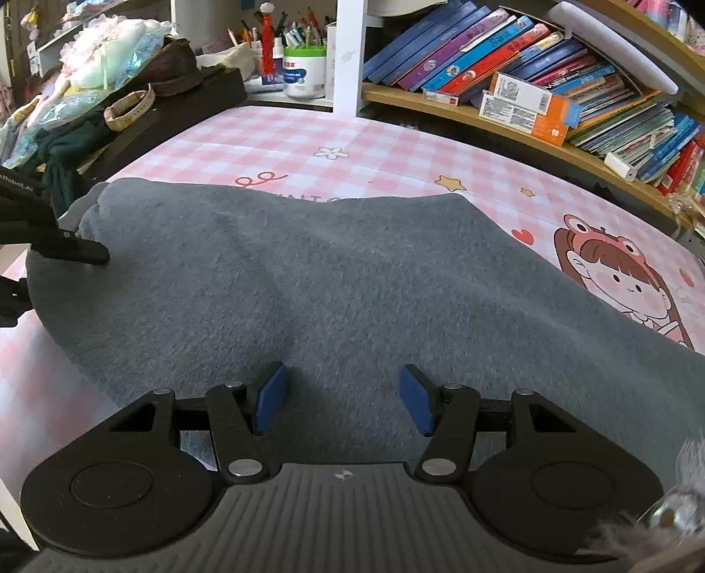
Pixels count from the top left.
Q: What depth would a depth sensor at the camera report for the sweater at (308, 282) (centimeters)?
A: Approx. 16.4 centimeters.
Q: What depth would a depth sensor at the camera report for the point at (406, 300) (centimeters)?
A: Approx. 16.4 centimeters.
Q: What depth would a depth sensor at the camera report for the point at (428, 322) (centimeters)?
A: Approx. 15.8 centimeters.
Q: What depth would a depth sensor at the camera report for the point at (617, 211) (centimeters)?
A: Approx. 36.2 centimeters.
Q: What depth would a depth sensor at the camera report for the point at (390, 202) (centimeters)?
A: Approx. 24.0 centimeters.
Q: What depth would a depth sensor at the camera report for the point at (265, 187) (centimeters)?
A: Approx. 30.2 centimeters.
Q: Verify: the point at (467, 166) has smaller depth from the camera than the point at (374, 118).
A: Yes.
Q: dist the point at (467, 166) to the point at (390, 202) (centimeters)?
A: Approx. 20.1 centimeters.
